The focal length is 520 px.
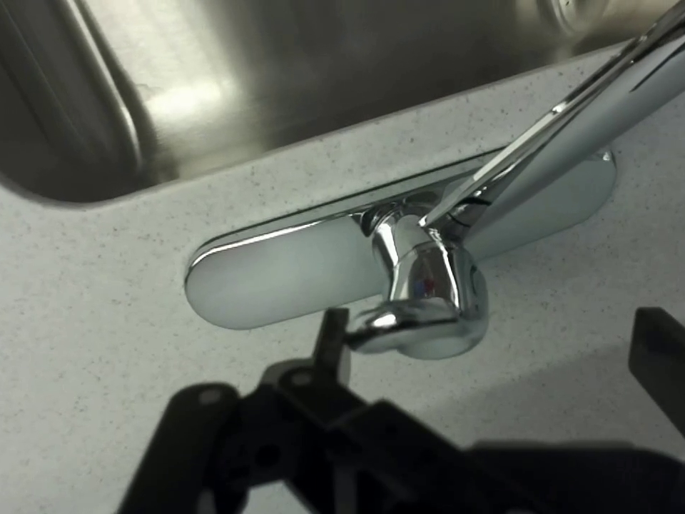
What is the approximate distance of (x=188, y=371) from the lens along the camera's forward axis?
33.0 centimetres

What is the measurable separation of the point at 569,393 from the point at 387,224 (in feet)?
0.596

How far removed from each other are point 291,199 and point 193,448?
203 mm

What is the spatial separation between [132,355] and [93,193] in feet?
0.315

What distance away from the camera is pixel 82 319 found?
11.98 inches

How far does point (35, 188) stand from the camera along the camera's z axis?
0.286 metres

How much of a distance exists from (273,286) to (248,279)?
0.56 inches

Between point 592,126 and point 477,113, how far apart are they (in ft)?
0.356

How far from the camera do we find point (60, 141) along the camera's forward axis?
1.191 feet

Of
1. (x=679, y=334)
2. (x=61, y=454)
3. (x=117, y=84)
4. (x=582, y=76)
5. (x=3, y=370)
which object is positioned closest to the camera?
(x=679, y=334)

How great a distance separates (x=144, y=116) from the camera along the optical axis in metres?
0.396

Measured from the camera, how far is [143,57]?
1.262 ft

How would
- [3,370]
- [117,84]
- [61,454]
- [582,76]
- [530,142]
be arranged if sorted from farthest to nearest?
[117,84], [61,454], [3,370], [582,76], [530,142]

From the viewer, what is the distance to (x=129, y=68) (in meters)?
0.385

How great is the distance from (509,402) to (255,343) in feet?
0.579

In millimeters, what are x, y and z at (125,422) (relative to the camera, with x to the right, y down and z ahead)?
(-135, 104, 341)

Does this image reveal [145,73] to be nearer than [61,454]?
No

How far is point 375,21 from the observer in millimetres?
392

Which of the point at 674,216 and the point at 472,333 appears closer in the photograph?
the point at 472,333

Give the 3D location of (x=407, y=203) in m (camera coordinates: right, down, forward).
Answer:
(0.035, -0.029, 0.281)

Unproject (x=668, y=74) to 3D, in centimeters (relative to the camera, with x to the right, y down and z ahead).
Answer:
(10.1, -5.7, 15.5)

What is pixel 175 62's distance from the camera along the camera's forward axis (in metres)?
0.390

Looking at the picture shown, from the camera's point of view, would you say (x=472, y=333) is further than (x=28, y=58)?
No
